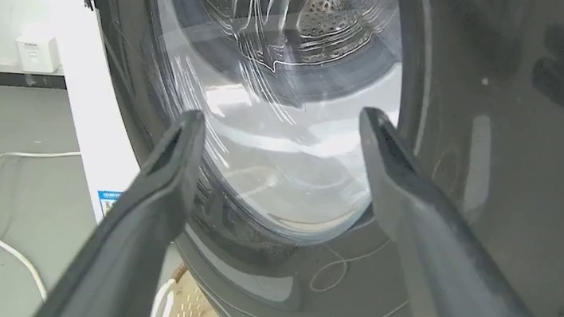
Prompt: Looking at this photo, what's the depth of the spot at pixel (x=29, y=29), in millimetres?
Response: Around 1021 millimetres.

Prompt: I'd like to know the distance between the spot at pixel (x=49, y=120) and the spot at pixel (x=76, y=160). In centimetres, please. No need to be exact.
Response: Around 20 centimetres.

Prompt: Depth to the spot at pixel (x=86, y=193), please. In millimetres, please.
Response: Around 804 millimetres.

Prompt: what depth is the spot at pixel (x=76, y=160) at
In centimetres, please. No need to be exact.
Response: Around 88 centimetres.

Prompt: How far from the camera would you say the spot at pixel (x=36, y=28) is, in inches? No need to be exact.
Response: Around 40 inches.

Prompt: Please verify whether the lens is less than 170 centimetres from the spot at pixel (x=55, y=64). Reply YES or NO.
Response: YES.

